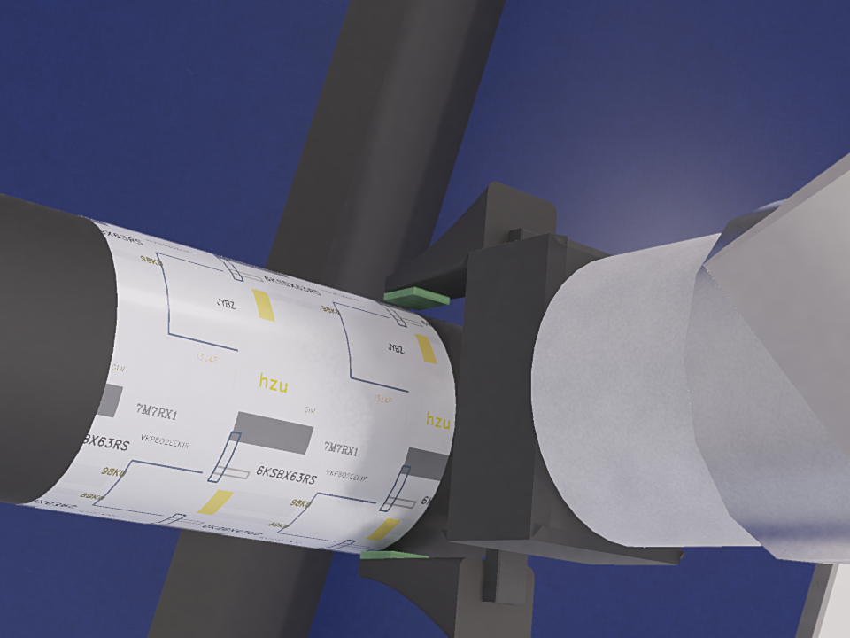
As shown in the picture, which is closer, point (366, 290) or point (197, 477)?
point (197, 477)

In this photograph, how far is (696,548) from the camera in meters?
1.541

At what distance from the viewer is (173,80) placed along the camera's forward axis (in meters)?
1.577

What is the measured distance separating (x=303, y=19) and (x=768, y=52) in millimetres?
514

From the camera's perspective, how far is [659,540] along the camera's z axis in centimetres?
33.8

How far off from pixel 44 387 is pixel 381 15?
0.231m

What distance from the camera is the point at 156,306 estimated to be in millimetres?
353

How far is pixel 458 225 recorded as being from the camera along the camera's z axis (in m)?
0.410

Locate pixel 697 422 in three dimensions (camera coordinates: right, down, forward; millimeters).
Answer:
(56, 21, 297)

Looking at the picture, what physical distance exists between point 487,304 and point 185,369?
0.079m

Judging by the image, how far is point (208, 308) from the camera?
0.365m

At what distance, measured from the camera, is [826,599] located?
0.615m

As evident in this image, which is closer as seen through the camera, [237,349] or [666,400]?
[666,400]

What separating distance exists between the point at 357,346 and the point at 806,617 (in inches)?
12.86

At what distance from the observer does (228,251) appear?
5.128 ft

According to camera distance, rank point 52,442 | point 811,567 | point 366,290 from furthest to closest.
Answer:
point 811,567 → point 366,290 → point 52,442

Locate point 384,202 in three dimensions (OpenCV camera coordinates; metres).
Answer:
(-0.020, -0.057, 0.699)
